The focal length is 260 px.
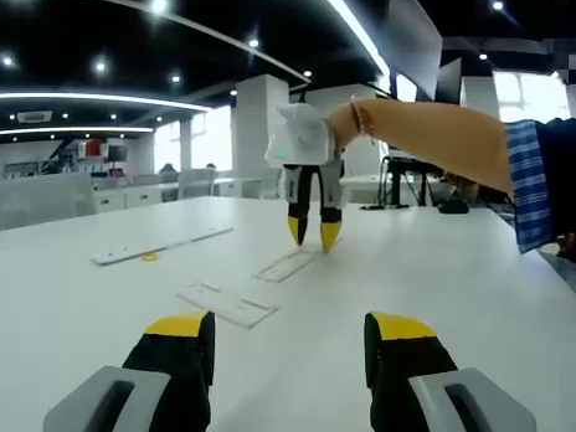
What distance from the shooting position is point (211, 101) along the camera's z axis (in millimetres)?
5424

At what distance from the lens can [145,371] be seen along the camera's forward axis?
6.2 cm

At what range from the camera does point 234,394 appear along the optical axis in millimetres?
133

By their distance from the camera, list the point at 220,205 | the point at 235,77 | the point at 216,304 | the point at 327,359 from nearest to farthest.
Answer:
1. the point at 327,359
2. the point at 216,304
3. the point at 220,205
4. the point at 235,77

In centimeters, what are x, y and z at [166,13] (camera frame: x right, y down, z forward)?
(-125.3, -208.5, 189.8)

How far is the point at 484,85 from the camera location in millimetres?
3447

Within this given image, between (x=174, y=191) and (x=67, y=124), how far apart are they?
171.22 inches

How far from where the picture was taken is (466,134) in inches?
9.70

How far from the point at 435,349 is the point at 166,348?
0.307 ft

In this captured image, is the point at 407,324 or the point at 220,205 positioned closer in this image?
the point at 407,324

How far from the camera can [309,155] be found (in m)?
0.299

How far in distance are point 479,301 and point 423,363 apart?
8.04 inches

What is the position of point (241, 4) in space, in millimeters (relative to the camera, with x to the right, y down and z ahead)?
(-538, -2438, 2283)

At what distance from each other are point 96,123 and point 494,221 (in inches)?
271.19

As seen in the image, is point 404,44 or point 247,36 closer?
point 404,44

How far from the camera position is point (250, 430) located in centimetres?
10.5

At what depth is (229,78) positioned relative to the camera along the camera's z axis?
14.390 feet

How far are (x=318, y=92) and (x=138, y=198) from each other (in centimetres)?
409.1

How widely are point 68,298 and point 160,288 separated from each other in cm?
12.4

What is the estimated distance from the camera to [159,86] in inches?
163.26

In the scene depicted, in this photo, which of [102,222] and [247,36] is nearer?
[102,222]

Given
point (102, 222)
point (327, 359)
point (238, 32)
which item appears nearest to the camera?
point (327, 359)

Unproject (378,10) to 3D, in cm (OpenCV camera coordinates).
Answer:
(107.3, -242.1, 227.8)
